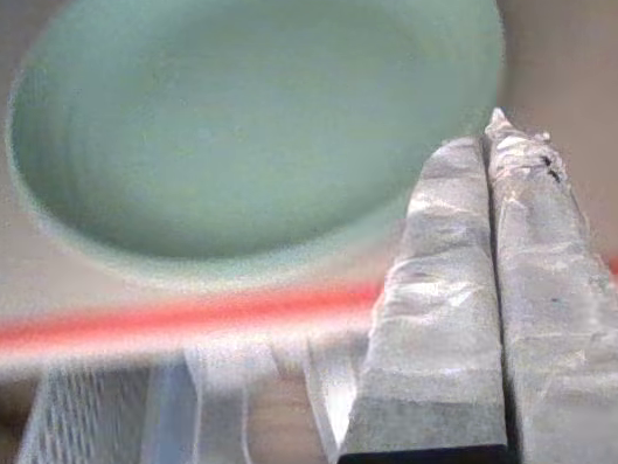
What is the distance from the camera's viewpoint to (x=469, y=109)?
28.9 cm

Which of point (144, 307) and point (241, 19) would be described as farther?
point (241, 19)

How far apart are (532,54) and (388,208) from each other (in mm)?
107

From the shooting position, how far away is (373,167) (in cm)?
29.9

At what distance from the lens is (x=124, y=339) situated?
289 millimetres

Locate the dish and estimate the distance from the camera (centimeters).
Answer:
(258, 85), 34.3 centimeters

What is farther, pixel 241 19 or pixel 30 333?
pixel 241 19

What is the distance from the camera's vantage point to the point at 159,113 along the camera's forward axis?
0.347 meters

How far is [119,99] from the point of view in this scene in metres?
0.354

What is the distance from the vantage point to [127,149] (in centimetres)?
33.6

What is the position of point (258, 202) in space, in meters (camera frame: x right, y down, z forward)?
(-0.018, -0.012, 0.305)

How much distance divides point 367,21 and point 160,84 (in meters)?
0.099

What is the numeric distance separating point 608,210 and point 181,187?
6.67 inches

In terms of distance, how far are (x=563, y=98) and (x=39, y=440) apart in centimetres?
42.9

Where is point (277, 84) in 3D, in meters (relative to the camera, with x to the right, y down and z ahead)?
(-0.013, -0.066, 0.341)

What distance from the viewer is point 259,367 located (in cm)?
51.7

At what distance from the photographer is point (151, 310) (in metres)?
0.292
